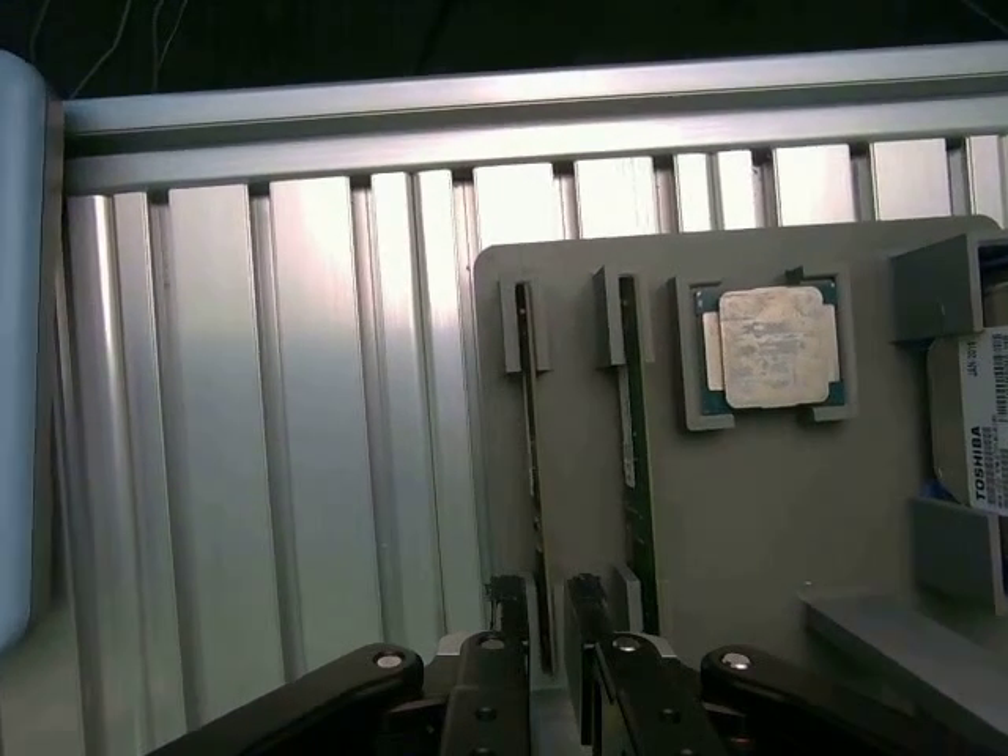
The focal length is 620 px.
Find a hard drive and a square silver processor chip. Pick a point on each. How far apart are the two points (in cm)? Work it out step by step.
Hard drive: at (977, 426), depth: about 20.8 cm
Square silver processor chip: at (775, 348), depth: about 22.3 cm
Offset across the image: about 6.8 cm
Depth offset = 22.3 - 20.8 = 1.5 cm
Straight-line distance = sqrt(offset across the image^2 + depth offset^2) = sqrt(6.8^2 + 1.5^2) = 7.0 cm
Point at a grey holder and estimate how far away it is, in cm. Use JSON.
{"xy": [756, 520], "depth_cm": 23.6}
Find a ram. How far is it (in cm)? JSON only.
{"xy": [533, 471], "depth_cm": 23.0}
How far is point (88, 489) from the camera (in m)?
0.241
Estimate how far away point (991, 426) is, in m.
0.202
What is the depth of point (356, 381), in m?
0.243
